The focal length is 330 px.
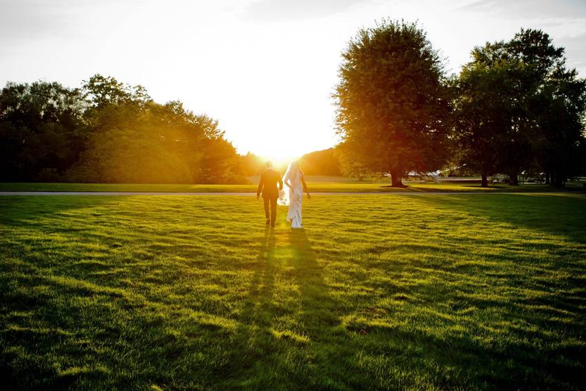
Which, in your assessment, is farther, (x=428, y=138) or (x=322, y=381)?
(x=428, y=138)

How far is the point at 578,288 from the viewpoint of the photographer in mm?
5785

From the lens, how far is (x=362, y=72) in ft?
92.1

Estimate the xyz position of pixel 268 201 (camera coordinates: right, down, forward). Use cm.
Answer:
(-86, 21, 1121)

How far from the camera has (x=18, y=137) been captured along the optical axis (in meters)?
38.2

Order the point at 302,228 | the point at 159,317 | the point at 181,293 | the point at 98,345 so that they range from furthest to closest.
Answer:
the point at 302,228 → the point at 181,293 → the point at 159,317 → the point at 98,345

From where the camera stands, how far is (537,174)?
114 feet

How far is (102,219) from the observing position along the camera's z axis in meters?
10.7

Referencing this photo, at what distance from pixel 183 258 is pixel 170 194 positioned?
14426mm

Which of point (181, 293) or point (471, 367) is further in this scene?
point (181, 293)

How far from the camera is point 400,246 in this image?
8.39 metres

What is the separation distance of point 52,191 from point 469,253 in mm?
22560

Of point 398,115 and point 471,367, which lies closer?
point 471,367

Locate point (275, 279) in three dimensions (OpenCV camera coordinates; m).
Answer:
(-0.33, 1.50, 5.88)

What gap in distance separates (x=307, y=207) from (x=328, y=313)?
11620 millimetres

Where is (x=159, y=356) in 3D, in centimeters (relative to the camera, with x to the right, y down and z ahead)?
(-139, 168, 339)

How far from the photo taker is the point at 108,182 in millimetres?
35450

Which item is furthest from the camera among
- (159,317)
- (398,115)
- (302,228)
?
(398,115)

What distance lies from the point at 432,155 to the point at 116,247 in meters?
26.8

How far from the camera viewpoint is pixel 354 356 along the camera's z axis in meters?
3.51

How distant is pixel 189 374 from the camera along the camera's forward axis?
312 centimetres

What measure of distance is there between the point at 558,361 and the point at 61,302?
20.2 feet

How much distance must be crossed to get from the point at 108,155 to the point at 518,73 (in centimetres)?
4498
